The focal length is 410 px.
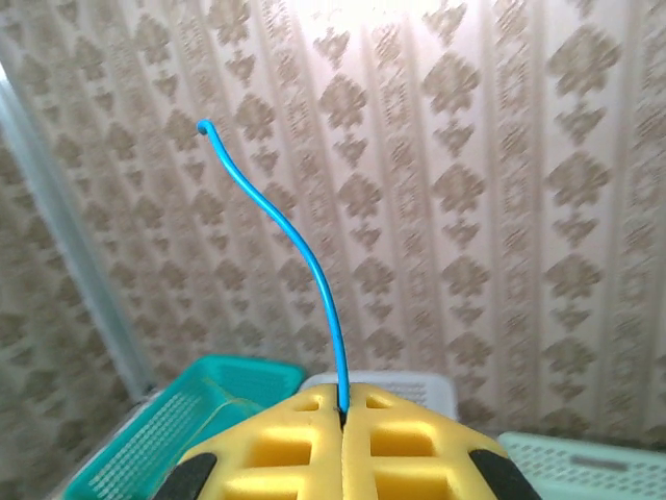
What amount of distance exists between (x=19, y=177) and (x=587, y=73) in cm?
94.5

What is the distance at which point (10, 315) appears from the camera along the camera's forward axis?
75.4 centimetres

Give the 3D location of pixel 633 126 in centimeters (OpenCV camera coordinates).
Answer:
(33.2, -13.7, 44.9)

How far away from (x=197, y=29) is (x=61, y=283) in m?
0.601

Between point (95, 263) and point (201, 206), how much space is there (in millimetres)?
347

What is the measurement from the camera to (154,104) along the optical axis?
0.654m

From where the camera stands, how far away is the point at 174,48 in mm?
599

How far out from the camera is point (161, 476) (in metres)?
0.730

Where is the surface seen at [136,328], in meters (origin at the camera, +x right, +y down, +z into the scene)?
(-0.467, 0.185, 0.946)

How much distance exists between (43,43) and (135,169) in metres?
0.247

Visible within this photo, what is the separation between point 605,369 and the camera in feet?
1.922

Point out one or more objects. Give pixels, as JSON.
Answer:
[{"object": "thin blue cable", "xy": [309, 257]}]

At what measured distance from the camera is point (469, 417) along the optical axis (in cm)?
71.2

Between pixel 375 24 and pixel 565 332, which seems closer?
pixel 375 24

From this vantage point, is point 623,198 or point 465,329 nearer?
point 623,198

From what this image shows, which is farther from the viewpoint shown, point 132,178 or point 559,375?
point 132,178

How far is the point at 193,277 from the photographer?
31.66 inches

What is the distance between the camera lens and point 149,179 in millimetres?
730
